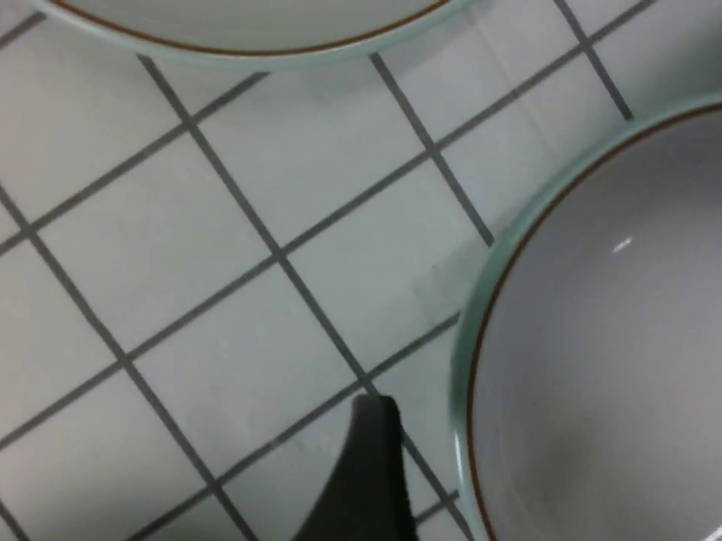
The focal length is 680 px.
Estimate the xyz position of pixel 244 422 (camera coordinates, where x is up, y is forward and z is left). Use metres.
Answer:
(-0.039, 0.171, 0.030)

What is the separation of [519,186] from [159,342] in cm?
10.0

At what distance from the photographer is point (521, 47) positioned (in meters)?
0.18

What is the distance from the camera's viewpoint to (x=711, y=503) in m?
0.19

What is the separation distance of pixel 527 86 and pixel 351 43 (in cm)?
5.1

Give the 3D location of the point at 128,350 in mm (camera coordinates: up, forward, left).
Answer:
(-20, 166, 58)

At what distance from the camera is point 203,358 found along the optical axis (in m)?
0.17

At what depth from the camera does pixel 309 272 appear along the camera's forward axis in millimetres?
171

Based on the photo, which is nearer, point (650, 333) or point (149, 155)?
point (149, 155)

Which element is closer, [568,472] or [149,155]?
[149,155]

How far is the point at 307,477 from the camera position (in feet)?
0.57

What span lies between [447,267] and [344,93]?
5.1 cm

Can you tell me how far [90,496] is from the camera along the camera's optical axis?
0.17 meters

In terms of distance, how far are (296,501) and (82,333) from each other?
6.9 centimetres

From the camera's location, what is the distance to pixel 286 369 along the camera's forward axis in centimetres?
17.2

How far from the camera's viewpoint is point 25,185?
15.9 cm

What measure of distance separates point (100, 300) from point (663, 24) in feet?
0.52

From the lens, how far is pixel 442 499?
7.19 inches

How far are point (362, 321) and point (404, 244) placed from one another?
23mm

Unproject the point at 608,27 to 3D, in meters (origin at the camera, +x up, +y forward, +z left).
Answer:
(0.062, 0.179, -0.063)
